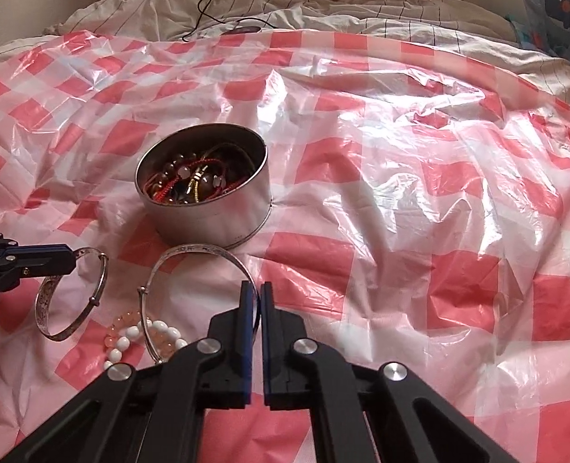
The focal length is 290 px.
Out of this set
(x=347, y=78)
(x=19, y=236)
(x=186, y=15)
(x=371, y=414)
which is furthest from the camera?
(x=186, y=15)

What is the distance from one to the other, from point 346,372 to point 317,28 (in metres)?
0.666

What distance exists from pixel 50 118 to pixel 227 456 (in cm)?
45.6

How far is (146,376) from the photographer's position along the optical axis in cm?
6.7

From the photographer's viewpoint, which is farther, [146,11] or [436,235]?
[146,11]

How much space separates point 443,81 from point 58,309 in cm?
52.3

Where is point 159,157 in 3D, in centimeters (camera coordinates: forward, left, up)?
(21.1, 10.2, 6.0)

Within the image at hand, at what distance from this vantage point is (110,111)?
1.024 feet

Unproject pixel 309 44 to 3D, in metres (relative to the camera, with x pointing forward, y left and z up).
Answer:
(0.409, -0.049, 0.314)

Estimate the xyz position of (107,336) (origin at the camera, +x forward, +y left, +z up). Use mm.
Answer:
(161, 122, -75)

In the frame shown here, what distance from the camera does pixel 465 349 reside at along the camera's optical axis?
0.132 metres

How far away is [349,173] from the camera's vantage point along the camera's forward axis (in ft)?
0.733

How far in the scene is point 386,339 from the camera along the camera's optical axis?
15.3 cm

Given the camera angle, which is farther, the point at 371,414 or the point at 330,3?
the point at 330,3

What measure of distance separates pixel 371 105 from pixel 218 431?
13.47 inches

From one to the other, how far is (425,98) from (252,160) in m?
0.264

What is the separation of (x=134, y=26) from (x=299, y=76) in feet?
1.699

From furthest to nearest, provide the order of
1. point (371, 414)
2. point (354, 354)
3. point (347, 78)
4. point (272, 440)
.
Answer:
1. point (347, 78)
2. point (354, 354)
3. point (272, 440)
4. point (371, 414)

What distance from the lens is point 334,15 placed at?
0.558 m

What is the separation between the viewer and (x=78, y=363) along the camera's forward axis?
0.142 metres

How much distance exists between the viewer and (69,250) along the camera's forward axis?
6.06 inches

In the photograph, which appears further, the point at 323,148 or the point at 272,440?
the point at 323,148

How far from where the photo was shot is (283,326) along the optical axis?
0.094 m
